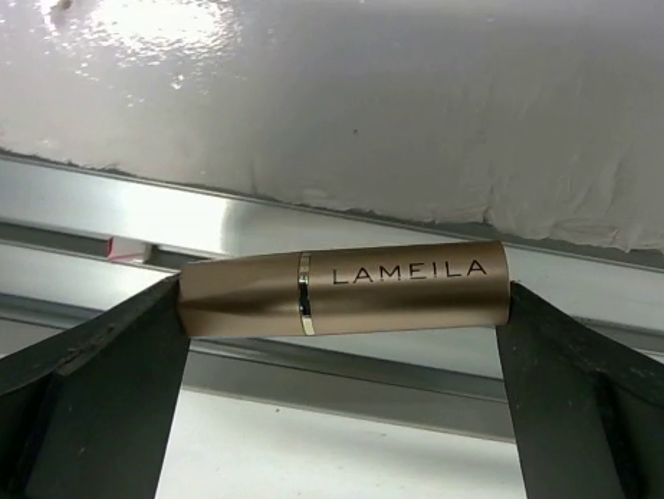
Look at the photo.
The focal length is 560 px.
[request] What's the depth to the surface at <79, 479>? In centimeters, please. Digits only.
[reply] 9.4
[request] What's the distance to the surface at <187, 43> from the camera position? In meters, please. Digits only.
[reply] 0.117
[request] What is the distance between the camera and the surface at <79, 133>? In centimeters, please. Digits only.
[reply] 13.1
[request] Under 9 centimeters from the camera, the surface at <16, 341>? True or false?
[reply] False
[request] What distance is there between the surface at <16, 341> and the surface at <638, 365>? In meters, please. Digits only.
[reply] 0.172
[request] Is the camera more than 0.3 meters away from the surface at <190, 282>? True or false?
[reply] False
